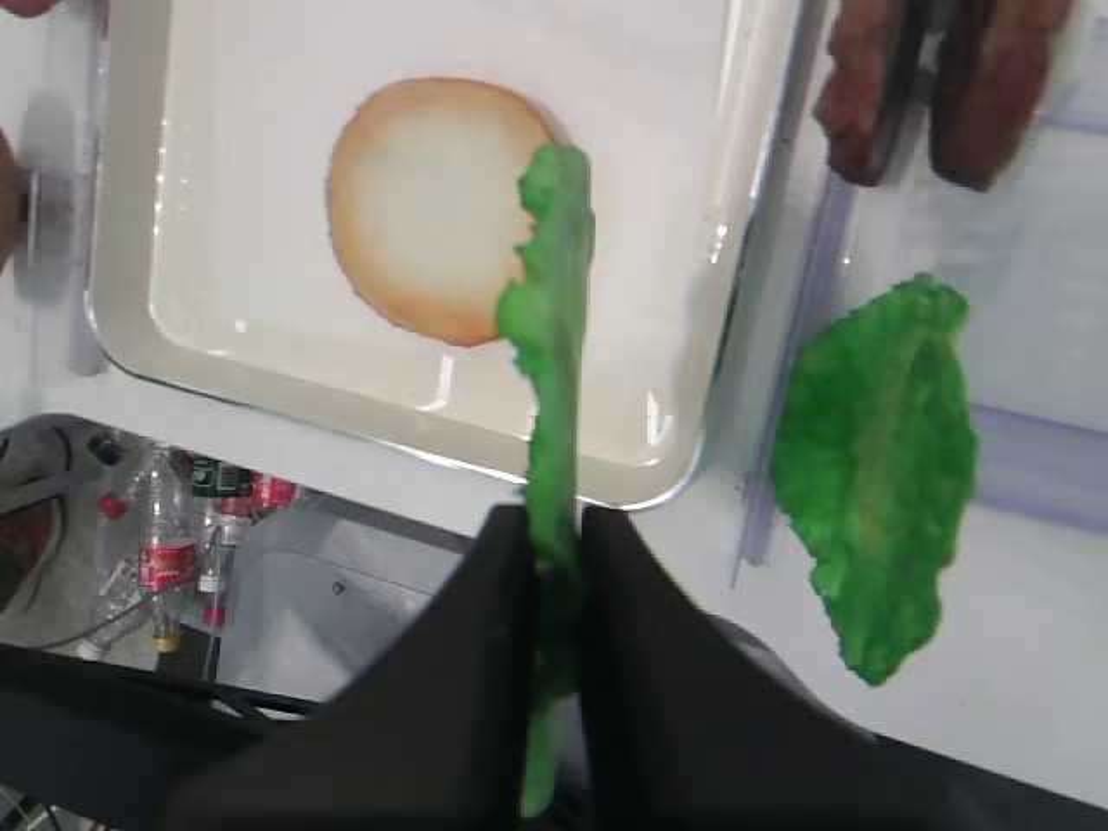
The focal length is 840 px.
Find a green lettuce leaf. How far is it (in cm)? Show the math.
Pixel: (875, 450)
Endpoints: (874, 300), (874, 684)
Span in pixels = 684 - 300 = 384 px
Real span ≈ 11.8 cm
Depth = focal length × real span / span in pixels = 840 × 11.8 / 384 = 25.8 cm
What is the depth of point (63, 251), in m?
0.37
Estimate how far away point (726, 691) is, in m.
0.07
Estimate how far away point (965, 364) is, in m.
0.29
